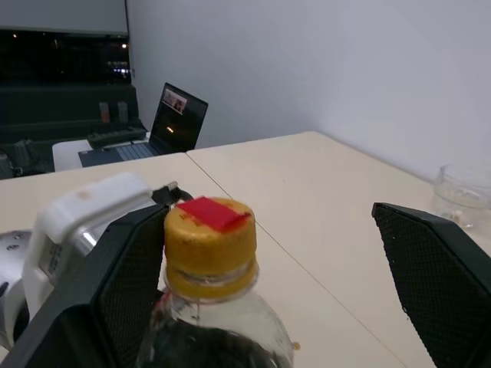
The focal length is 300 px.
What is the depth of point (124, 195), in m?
0.12
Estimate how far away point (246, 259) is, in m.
0.09
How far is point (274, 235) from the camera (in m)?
0.43
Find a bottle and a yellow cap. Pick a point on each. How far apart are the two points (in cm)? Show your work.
Bottle: at (198, 333), depth ≈ 9.3 cm
Yellow cap: at (212, 264), depth ≈ 8.3 cm
Difference in the image plane ≈ 2.5 cm
Depth difference = 9.3 - 8.3 = 1.0 cm
Straight-line distance = √(difference in the image plane² + depth difference²) = √(2.5² + 1.0²) = 2.7 cm
